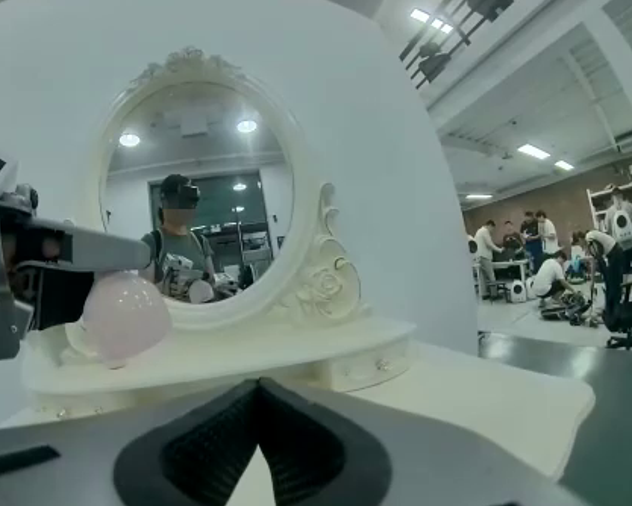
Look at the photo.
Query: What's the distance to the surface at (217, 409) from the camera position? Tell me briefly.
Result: The depth at the surface at (217, 409) is 6.8cm.
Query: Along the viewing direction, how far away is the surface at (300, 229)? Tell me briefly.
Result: The depth at the surface at (300, 229) is 49.7cm.
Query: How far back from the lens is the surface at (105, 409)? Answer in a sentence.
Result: Seen from the camera, the surface at (105, 409) lies at a depth of 21.8cm.
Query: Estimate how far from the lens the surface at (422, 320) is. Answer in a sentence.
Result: The z-distance from the camera to the surface at (422, 320) is 60.9cm.
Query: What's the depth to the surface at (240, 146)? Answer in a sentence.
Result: By my estimate, the surface at (240, 146) is 51.5cm from the camera.
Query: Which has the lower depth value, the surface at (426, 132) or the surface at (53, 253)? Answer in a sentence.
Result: Looking at the surface at (426, 132) and the surface at (53, 253), what sits nearer the lens is the surface at (53, 253).
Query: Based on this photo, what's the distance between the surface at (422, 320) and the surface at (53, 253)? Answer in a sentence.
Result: Going straight from the surface at (422, 320) to the surface at (53, 253) covers 72.3cm.
